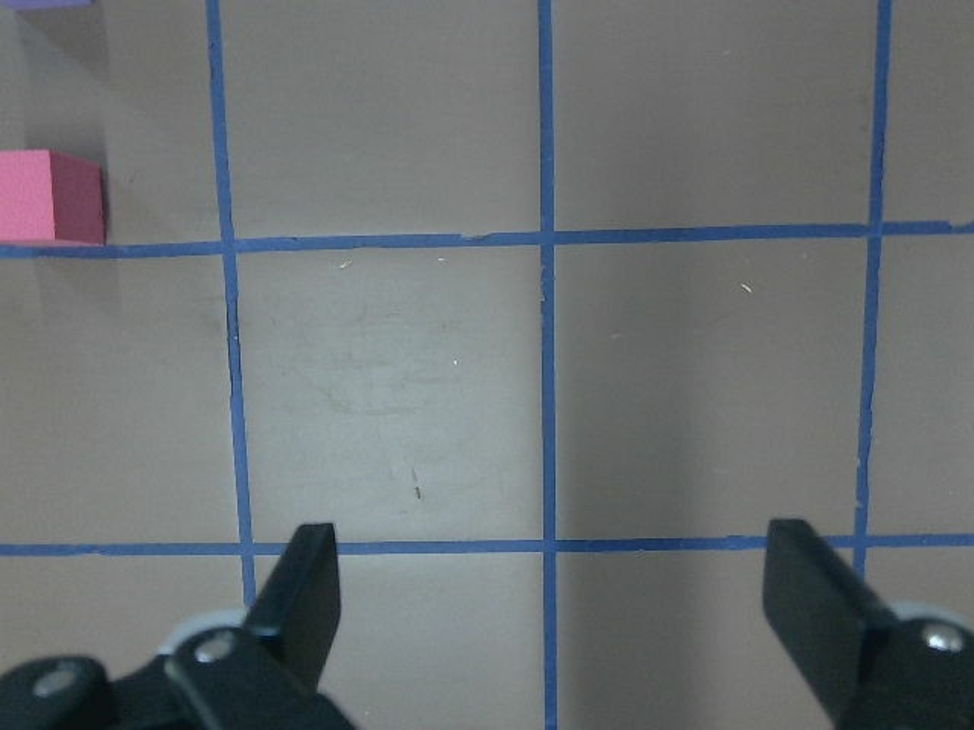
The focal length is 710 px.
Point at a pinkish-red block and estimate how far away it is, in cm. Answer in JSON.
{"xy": [49, 189], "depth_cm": 47.1}
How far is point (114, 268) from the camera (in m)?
0.535
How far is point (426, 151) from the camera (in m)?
0.519
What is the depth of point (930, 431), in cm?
53.6
